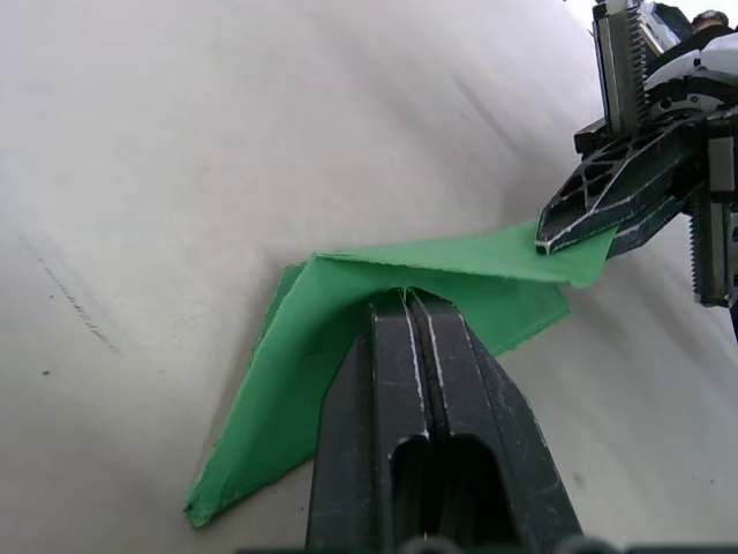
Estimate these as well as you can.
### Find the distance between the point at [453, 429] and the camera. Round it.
0.06 meters

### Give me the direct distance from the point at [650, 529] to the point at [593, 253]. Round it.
0.08 meters

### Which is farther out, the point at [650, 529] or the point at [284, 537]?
The point at [650, 529]

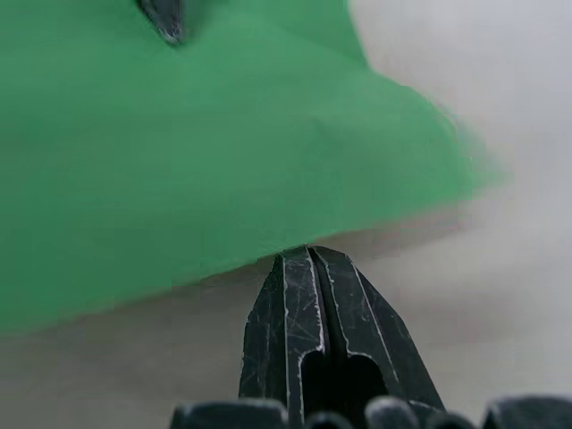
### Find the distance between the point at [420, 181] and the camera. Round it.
0.10 meters

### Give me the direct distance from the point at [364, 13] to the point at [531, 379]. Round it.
0.14 meters

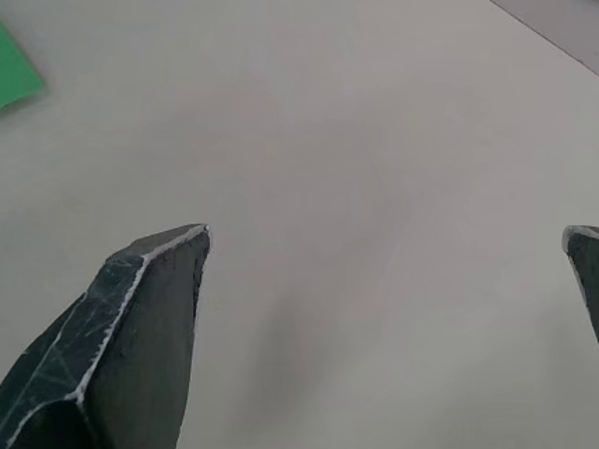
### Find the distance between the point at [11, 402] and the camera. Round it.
0.06 meters

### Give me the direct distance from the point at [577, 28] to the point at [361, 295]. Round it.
0.16 meters

